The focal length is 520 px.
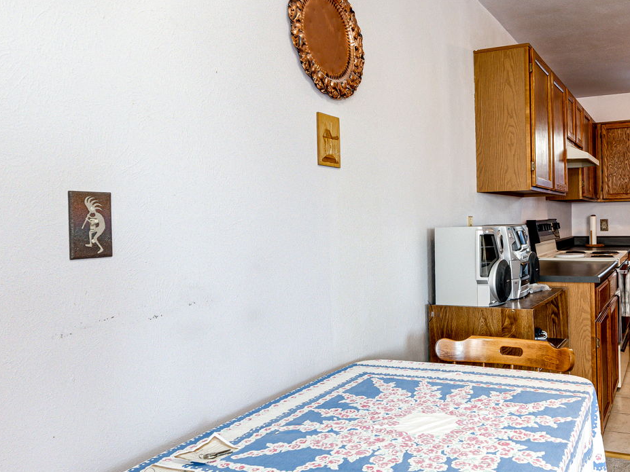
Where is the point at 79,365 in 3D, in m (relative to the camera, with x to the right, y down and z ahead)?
(-0.43, 0.25, 1.18)

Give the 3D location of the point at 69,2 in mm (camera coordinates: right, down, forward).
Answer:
(-448, -461, 1163)

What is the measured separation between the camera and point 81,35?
1179 millimetres

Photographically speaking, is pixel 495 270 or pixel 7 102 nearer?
pixel 7 102

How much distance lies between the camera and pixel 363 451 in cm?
107

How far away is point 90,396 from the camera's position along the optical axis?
3.91ft

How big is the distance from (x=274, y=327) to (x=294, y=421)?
1.18 feet

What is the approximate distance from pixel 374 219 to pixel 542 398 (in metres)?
0.99

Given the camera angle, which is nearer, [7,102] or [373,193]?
[7,102]

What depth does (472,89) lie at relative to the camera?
292cm

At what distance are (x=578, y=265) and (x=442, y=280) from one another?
139 cm

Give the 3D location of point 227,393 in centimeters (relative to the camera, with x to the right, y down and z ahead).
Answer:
(-20, 41, 147)

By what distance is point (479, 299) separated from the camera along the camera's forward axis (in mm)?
2198

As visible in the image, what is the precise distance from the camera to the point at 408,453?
3.39 ft

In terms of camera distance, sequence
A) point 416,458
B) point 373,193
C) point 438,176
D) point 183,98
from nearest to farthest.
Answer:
1. point 416,458
2. point 183,98
3. point 373,193
4. point 438,176

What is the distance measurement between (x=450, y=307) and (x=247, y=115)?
1.30 metres

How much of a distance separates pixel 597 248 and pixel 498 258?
130 inches

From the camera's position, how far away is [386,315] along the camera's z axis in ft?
6.92

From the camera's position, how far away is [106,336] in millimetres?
1223

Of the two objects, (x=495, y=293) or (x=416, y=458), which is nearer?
(x=416, y=458)

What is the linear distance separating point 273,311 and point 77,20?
2.81 ft

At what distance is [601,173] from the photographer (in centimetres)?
483

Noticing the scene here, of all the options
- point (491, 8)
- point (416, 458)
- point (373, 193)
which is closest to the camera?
point (416, 458)
